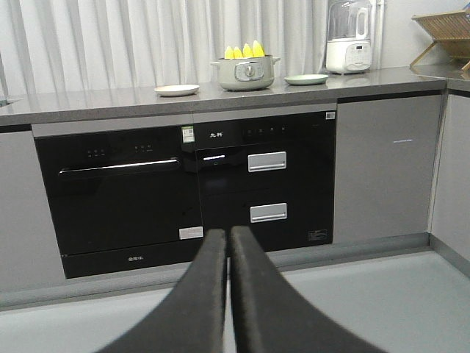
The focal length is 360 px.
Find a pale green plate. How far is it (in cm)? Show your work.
Pixel: (307, 79)
Endpoints: (285, 80), (326, 80)
Apparent size = 326 - 285 = 41 px
Actual size: about 17.5 cm
Distance = focal length * actual size / apparent size = 360 * 17.5 / 41 = 153.7 cm
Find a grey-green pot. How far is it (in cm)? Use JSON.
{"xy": [247, 74], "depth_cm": 146.7}
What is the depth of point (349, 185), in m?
1.584
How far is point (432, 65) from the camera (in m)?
2.038
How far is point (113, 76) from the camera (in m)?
1.905
